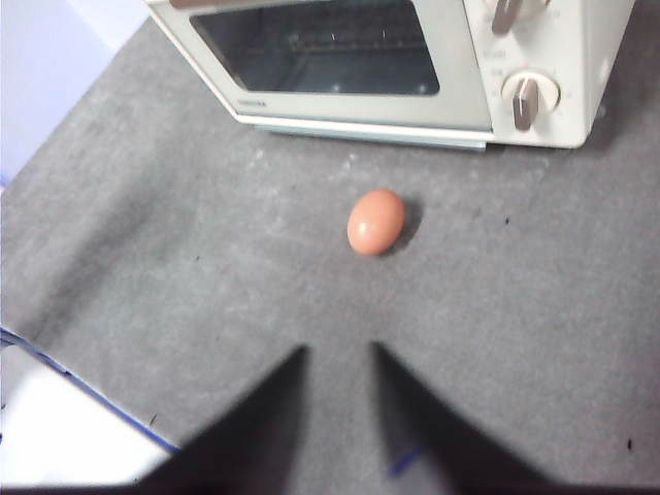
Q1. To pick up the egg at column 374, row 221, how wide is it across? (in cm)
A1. Approx. 4.5 cm.

